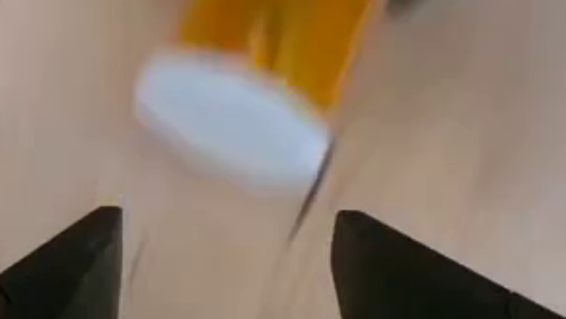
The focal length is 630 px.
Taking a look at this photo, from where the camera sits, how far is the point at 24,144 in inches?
6.22

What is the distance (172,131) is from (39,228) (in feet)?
0.151

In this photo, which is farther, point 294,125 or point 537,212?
point 537,212

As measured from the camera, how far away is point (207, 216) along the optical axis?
17.0 cm

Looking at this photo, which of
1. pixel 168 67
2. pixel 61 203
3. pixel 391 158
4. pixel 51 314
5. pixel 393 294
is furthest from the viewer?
pixel 391 158

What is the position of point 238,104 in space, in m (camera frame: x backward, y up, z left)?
(-0.133, 0.012, 0.010)

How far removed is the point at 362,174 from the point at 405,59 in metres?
0.037

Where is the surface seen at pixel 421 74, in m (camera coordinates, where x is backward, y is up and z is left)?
(-0.194, 0.025, -0.039)

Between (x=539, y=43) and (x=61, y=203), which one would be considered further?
(x=539, y=43)

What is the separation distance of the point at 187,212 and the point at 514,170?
9.7 centimetres

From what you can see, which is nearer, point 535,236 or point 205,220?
point 205,220

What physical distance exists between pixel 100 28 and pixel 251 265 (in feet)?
0.253

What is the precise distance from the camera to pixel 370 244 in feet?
0.302

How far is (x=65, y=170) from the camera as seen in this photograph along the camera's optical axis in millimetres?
160

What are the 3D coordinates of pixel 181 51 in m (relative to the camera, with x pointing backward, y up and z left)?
(-0.131, 0.023, 0.022)

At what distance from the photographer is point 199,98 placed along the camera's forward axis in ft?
0.441

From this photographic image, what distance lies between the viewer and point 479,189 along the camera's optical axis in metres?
0.193

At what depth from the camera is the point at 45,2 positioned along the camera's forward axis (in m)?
0.165

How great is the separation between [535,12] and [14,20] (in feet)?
0.514

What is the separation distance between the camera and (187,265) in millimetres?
166

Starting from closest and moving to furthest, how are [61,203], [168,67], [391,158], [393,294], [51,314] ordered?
[51,314]
[393,294]
[168,67]
[61,203]
[391,158]

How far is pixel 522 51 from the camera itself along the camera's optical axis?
20.4 cm

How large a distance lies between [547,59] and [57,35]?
0.147 m
